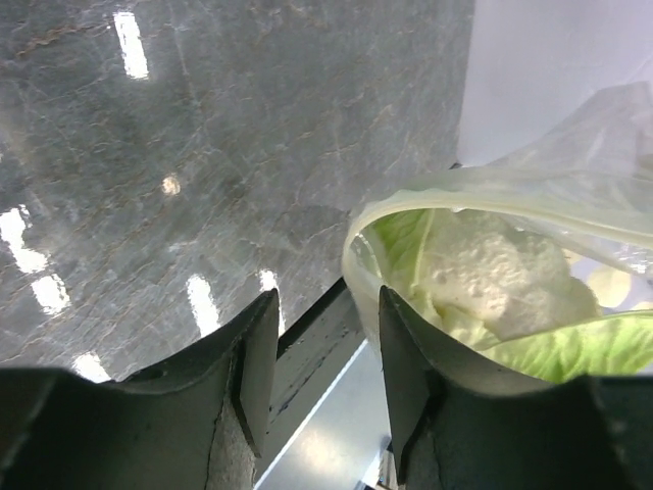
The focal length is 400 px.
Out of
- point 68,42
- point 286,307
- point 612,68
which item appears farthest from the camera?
point 612,68

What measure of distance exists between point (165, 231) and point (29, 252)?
6.7cm

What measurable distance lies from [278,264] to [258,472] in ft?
0.685

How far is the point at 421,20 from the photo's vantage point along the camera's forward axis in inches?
17.55

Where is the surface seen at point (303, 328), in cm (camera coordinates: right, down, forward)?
(-2.8, 8.0, 39.4)

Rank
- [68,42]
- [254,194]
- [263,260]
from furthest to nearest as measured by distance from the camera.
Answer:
[263,260] > [254,194] > [68,42]

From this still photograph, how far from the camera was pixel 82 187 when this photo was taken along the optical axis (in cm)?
17.7

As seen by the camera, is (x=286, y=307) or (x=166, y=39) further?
(x=286, y=307)

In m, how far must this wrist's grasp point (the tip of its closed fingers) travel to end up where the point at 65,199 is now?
0.123

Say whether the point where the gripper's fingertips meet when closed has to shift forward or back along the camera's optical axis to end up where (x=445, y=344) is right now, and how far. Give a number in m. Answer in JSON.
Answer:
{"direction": "back", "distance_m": 0.058}

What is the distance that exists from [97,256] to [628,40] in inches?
27.42

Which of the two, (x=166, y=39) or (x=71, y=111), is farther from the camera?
(x=166, y=39)

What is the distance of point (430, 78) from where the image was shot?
1.686ft

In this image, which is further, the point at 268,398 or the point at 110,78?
the point at 110,78

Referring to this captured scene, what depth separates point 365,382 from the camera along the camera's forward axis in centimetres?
59.0

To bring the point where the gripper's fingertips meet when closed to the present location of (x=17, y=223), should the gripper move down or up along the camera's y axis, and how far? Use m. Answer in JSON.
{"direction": "up", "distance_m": 0.028}

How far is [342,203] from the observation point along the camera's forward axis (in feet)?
1.291

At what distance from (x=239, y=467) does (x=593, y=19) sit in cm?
71.0

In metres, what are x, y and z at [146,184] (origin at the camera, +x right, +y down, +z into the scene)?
(-0.096, -0.032, 0.205)

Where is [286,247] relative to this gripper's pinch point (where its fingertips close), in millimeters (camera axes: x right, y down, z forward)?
(-36, -18, 179)

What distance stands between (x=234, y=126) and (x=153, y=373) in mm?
200

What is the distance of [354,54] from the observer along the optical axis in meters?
0.343

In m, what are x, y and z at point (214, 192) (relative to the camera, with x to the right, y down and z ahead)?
(-0.072, -0.033, 0.246)

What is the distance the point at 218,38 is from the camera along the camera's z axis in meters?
0.220

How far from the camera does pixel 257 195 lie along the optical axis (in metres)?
0.281

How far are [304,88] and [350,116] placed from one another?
78 millimetres

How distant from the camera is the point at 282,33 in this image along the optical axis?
0.261 m
